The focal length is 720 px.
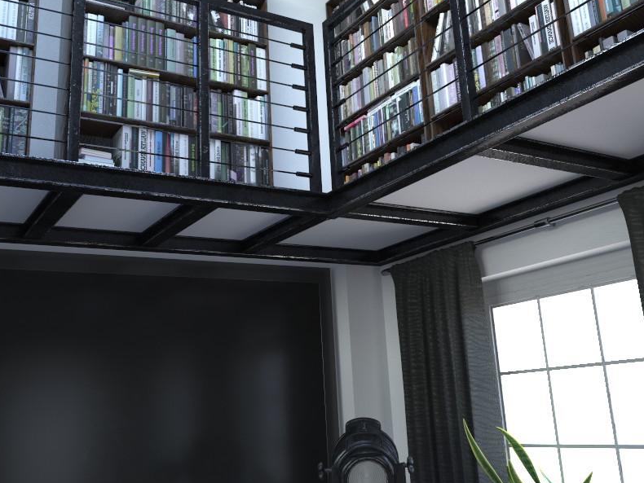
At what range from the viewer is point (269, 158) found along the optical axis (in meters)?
3.81

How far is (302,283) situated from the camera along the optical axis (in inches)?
166

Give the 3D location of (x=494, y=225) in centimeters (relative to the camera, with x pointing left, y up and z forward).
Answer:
(-84, 8, 349)

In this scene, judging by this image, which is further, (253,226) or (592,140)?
(253,226)

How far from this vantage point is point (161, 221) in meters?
3.35

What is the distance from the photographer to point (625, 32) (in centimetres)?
266

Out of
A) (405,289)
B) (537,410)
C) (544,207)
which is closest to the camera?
(544,207)

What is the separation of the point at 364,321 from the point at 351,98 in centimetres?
133

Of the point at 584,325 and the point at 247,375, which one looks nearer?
the point at 584,325

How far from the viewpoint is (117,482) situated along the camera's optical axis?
11.4 feet

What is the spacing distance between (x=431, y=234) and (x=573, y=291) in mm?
870

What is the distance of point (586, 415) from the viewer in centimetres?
322

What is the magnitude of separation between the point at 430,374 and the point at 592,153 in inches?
61.1

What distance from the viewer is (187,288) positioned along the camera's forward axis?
384 centimetres

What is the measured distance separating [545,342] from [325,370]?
1299 mm

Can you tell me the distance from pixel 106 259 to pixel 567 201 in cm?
223

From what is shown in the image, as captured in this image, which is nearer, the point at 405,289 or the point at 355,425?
the point at 355,425

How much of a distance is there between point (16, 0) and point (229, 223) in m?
1.41

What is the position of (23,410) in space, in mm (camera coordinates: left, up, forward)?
(1330, -752, 3319)

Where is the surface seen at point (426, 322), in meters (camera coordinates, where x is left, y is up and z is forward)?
(-0.55, -0.43, 3.84)

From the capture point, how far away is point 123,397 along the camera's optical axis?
140 inches

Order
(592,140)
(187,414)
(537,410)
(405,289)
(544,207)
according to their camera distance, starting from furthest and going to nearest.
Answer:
(405,289) → (187,414) → (537,410) → (544,207) → (592,140)

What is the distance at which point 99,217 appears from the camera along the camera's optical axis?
3.27 metres
